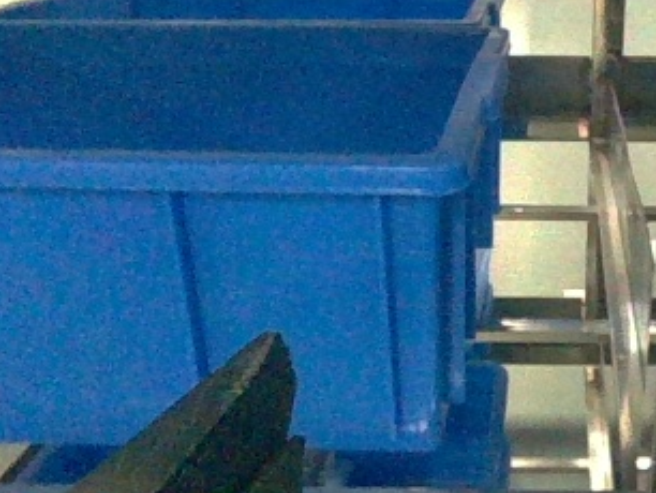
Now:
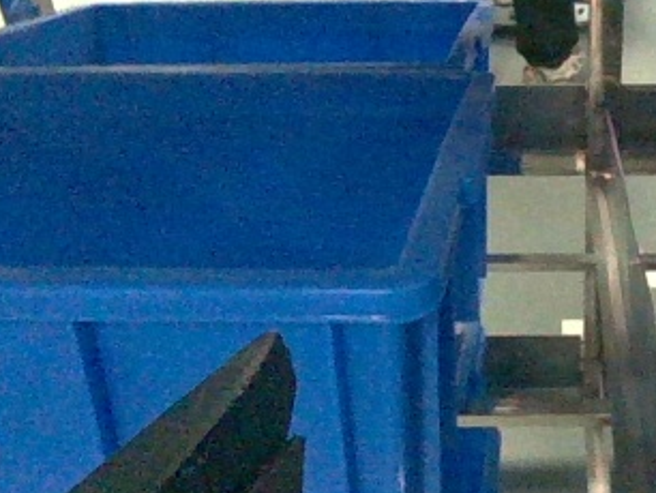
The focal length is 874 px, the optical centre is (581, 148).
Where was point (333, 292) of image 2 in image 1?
[383, 167]
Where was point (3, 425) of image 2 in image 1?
[102, 288]
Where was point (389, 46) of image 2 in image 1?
[408, 15]
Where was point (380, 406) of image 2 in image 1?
[416, 274]
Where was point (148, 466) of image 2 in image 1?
on the gripper
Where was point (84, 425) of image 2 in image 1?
[170, 288]
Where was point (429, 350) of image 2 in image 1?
[456, 235]
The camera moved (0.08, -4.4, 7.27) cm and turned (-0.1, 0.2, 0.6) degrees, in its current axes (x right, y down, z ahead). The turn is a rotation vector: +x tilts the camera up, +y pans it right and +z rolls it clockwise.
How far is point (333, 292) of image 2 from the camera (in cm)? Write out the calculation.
In image 1: (383, 167)
Lens distortion: small
Without the rotation = (383, 167) rotated by (0.1, -0.2, -0.6) degrees = (380, 168)
Disparity in y = 168 - 292 = -124 px
Pixels from centre = 168 - 148 = 20 px
Depth = (focal length * move down - pixels from centre * move ahead) / disparity = (874 * (-4.4) - 20 * 7.27) / (-124) = (-3845.6 - 145.4) / (-124) = -3991 / (-124) = 32.2 cm
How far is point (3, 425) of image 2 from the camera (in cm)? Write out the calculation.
In image 1: (102, 288)
Lens distortion: small
Without the rotation = (102, 288) rotated by (0.1, -0.2, -0.6) degrees = (100, 292)
Disparity in y = 292 - 425 = -133 px
Pixels from centre = 292 - 148 = 144 px
Depth = (focal length * move down - pixels from centre * move ahead) / disparity = (874 * (-4.4) - 144 * 7.27) / (-133) = (-3845.6 - 1046.88) / (-133) = -4892.48 / (-133) = 36.8 cm
